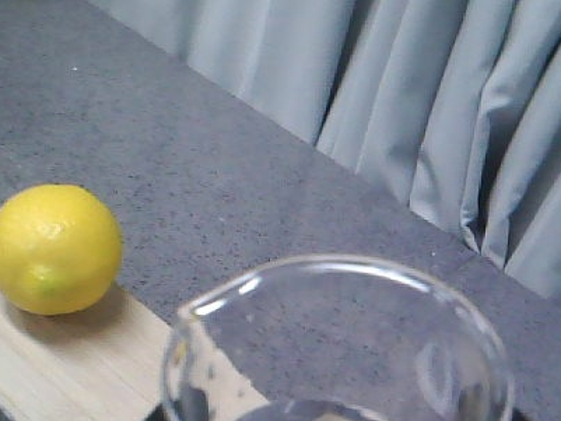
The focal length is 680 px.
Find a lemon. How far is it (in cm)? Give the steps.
Pixel: (52, 239)
Edge pixels: (54, 185), (54, 314)
Size in pixels = 314 - 185 = 129 px
Physical size ≈ 6.8 cm
Distance = focal length × physical size / size in pixels = 680 × 6.8 / 129 = 35.8 cm
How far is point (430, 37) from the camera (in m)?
0.610
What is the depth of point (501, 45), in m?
0.568
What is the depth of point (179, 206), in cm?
54.0
